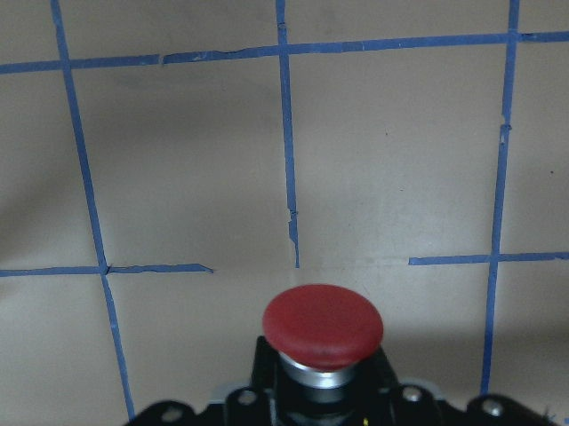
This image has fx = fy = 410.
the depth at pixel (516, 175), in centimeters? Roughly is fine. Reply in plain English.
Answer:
From the viewpoint of this photo, pixel (516, 175) is 46 cm away.
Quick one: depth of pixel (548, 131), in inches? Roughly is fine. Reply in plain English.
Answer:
The depth of pixel (548, 131) is 18 in.
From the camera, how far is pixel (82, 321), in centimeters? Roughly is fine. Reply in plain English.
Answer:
The distance from the camera to pixel (82, 321) is 53 cm.
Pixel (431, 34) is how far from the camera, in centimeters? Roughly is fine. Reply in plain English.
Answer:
Pixel (431, 34) has a depth from the camera of 43 cm.
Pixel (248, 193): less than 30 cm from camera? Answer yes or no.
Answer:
no
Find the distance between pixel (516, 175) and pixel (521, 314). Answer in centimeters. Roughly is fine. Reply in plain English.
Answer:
The distance from pixel (516, 175) to pixel (521, 314) is 18 cm.
